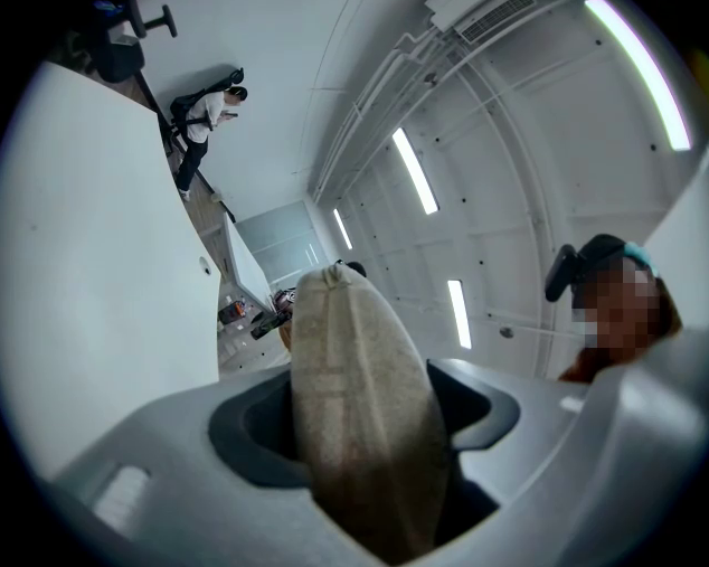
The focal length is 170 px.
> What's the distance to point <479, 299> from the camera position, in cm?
243.3
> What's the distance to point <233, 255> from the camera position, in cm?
80.4
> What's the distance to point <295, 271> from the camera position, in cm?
443.1
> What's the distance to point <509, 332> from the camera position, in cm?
140.1
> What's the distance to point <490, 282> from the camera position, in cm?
213.7
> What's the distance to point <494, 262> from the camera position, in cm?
196.0
